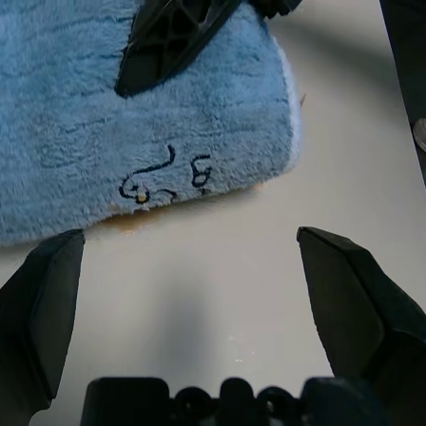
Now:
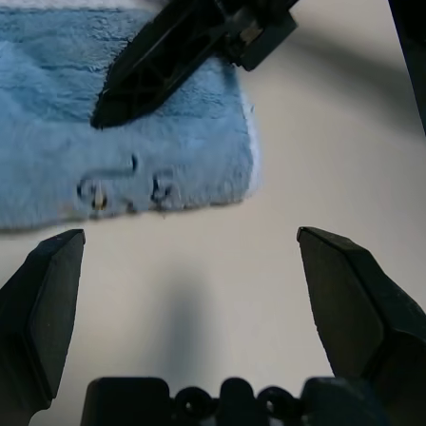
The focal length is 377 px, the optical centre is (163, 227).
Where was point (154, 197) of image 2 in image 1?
moved
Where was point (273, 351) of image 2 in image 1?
[279, 350]
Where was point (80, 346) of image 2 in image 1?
[85, 348]
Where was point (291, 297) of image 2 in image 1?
[298, 295]
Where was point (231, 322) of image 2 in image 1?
[236, 322]
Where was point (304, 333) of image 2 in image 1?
[312, 331]
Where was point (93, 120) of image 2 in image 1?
moved
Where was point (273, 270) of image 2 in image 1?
[280, 268]
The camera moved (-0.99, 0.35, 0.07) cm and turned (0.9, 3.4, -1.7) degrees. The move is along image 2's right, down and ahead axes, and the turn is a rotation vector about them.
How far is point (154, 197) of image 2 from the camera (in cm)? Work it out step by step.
In image 1: it moved, so can't triangulate
Depth by eye ~ 19.7 cm
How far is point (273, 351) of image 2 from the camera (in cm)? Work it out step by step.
In image 1: (279, 350)
Lens distortion: small
Without the rotation = (279, 350) rotated by (-0.9, -3.4, 1.7) degrees = (252, 358)
Disparity in x = 252 - 273 = -21 px
Pixels from centre = 252 - 163 = 89 px
Depth = (focal length * move right - pixels from centre * move ahead) / disparity = (377 * (-0.99) - 89 * 0.07) / (-21) = (-373.23 - 6.23) / (-21) = -379.46 / (-21) = 18.1 cm
